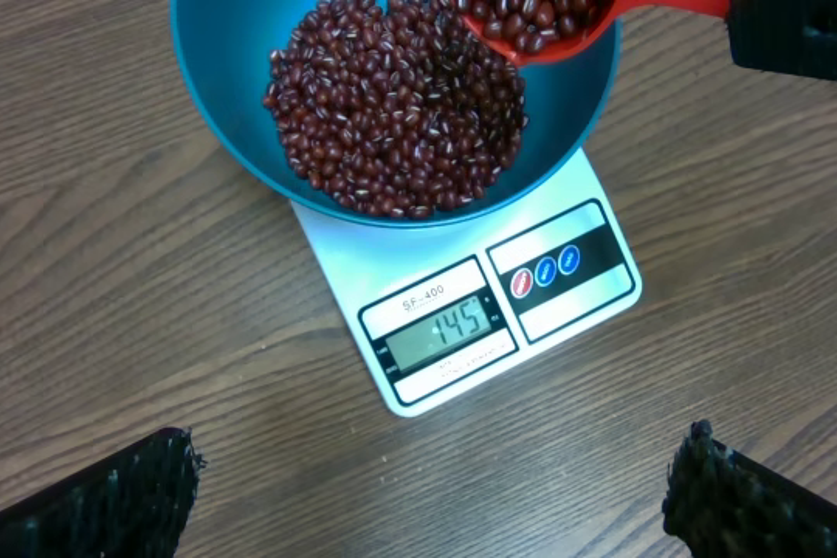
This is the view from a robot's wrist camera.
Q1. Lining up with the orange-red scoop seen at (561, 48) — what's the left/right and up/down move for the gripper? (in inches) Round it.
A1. 1 inch to the right and 3 inches up, roughly.

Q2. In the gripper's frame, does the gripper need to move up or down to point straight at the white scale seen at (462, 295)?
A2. In the gripper's frame, pointing straight at the white scale seen at (462, 295) requires the gripper to move down.

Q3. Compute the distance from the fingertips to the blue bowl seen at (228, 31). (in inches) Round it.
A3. 8 inches in a straight line.

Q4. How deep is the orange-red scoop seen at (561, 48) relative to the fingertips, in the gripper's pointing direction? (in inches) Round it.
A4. Around 4 inches forward.

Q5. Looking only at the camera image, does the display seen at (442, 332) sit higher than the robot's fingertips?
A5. Yes.

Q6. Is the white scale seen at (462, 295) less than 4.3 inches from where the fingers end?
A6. No

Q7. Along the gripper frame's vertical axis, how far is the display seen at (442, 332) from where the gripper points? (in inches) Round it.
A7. The TCP, moving up or down in the end effector's frame to center on the display seen at (442, 332), needs to go 3 inches down.

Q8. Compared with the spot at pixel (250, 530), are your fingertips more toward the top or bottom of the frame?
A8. The fingertips are closer to the top edge than the spot at pixel (250, 530).

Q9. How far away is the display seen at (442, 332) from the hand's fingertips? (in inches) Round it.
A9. About 7 inches from the display seen at (442, 332).

